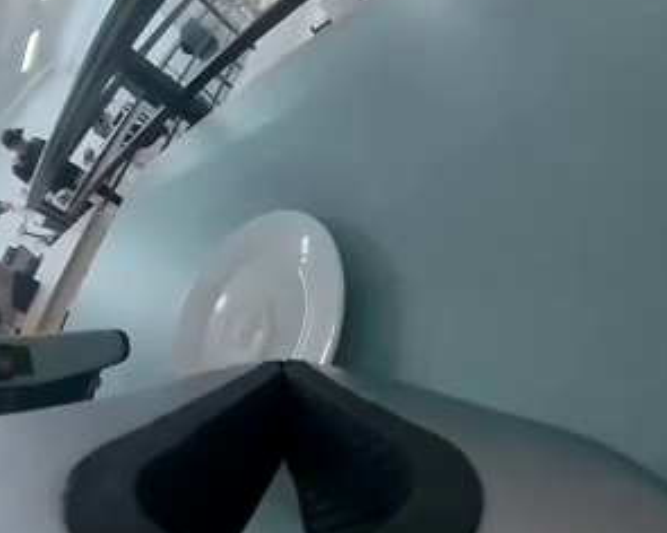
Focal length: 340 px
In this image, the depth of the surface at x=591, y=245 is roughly 12.1 cm.
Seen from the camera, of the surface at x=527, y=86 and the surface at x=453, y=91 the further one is the surface at x=453, y=91.
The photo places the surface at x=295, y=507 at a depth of 15.0 cm.
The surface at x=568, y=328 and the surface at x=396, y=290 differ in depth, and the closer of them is the surface at x=568, y=328.
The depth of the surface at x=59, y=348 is 18.8 cm.
